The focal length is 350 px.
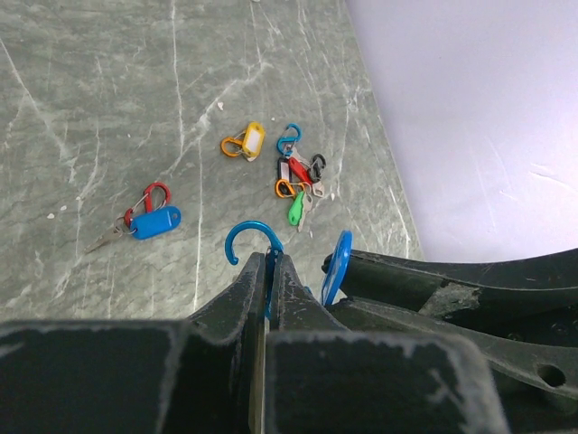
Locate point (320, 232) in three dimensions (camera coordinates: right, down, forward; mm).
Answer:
(42, 18, 463)

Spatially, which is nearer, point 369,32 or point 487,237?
point 487,237

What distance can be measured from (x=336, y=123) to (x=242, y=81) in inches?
6.77

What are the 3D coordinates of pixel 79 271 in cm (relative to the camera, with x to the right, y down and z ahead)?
(-16.2, 4.0, 27.1)

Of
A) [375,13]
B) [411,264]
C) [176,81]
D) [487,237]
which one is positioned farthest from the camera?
[375,13]

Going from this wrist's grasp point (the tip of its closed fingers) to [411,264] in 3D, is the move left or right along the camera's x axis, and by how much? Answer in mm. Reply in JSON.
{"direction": "right", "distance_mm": 52}

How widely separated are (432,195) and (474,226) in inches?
3.59

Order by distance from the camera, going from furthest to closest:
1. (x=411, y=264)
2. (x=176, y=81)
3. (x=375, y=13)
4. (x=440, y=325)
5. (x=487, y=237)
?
(x=375, y=13)
(x=487, y=237)
(x=176, y=81)
(x=411, y=264)
(x=440, y=325)

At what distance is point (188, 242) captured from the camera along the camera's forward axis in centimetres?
33.7

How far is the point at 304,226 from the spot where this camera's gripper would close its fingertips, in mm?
298

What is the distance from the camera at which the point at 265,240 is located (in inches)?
15.77

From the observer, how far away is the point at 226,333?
0.233ft

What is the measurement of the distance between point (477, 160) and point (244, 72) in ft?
1.355

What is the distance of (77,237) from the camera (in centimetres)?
27.6

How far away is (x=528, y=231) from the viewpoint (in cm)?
56.0

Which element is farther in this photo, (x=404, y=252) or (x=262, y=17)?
(x=404, y=252)

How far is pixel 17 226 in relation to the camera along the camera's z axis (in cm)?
25.2

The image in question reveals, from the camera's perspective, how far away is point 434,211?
66.0 centimetres

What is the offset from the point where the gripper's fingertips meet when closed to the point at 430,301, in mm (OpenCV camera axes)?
(63, 18, 9)

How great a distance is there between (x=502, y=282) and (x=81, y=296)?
28.0 centimetres

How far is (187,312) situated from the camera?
322 millimetres

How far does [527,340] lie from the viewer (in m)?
0.155

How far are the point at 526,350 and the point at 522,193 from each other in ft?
1.705

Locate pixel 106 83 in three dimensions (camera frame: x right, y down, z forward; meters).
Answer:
(-0.164, -0.122, 0.315)

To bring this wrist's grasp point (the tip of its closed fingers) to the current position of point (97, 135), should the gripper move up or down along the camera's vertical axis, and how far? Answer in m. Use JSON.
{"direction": "up", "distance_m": 0.091}

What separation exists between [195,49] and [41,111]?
0.589 ft

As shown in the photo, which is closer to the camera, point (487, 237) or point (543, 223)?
point (543, 223)
